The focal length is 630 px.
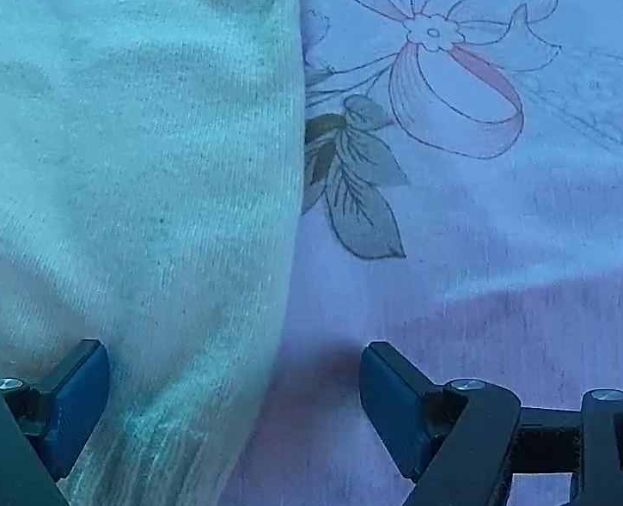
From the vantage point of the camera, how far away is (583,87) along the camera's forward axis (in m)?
0.215

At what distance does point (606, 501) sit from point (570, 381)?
0.098m

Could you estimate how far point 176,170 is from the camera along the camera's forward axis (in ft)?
0.640

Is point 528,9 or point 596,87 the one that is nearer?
point 596,87

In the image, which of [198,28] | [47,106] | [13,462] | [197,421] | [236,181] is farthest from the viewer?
[198,28]

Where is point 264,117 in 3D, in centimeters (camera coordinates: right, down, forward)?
(-1.5, -4.4, 20.7)

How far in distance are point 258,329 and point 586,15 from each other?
19.1cm

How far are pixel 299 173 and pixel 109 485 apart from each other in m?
0.105

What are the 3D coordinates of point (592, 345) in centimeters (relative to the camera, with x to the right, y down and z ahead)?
(7.6, 2.6, 16.1)

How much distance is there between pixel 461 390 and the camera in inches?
3.96

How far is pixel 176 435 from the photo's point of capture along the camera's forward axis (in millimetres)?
150

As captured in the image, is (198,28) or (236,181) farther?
(198,28)

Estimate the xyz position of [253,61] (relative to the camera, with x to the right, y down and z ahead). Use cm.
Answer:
(-2.0, -6.9, 22.3)

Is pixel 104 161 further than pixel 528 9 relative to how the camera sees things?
No

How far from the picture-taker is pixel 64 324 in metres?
0.164

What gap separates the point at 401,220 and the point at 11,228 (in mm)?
117

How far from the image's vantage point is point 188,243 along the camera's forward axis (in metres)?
0.179

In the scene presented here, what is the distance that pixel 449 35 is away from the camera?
232 millimetres

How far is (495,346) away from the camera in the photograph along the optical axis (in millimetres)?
163

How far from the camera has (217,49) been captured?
9.00 inches

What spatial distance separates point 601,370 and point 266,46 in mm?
159

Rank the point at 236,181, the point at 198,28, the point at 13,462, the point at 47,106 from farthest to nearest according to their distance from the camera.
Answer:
the point at 198,28
the point at 47,106
the point at 236,181
the point at 13,462

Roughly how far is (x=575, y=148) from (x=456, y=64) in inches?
2.11
